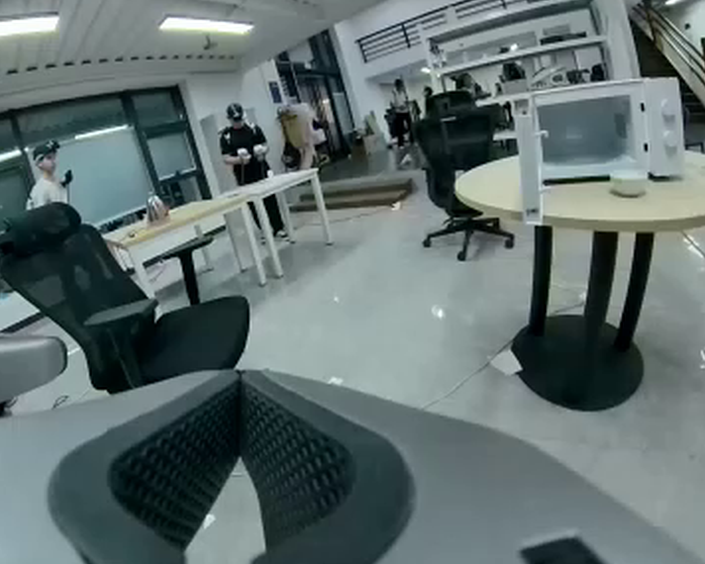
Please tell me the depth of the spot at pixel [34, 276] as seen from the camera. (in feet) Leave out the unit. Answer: 2.1
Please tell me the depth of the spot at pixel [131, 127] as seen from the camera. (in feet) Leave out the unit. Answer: 10.1
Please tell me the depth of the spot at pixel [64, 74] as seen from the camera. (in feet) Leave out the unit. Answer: 6.0
